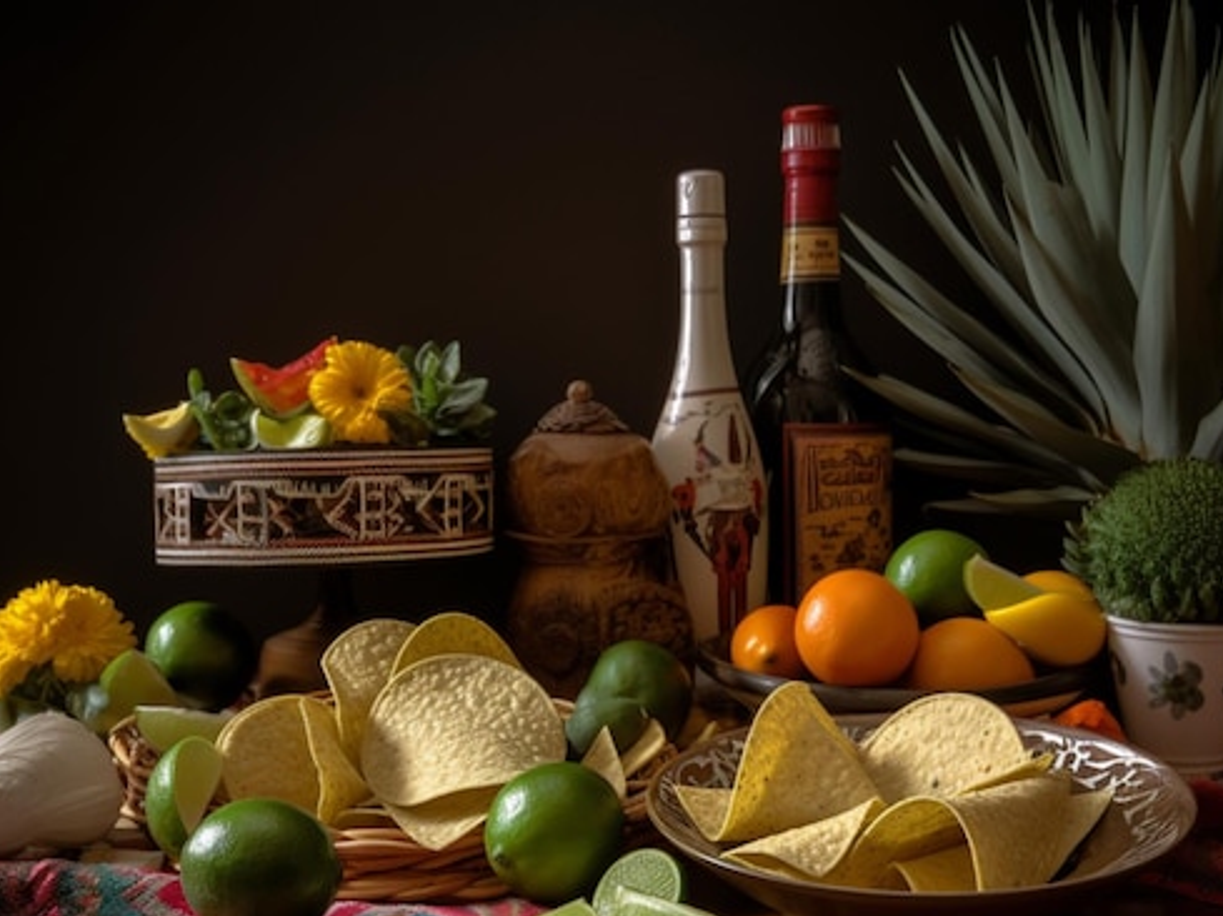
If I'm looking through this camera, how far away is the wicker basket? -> Somewhere near 3 feet.
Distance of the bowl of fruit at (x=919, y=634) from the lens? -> 4 feet.
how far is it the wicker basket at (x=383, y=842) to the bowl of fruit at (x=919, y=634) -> They're about 1 foot apart.
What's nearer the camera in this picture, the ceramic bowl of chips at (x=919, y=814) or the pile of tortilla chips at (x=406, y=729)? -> It's the ceramic bowl of chips.
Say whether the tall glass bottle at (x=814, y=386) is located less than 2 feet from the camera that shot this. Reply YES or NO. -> NO
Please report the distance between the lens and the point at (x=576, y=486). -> Close to 4 feet.
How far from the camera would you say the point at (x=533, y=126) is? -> The camera is 5 feet from the point at (x=533, y=126).
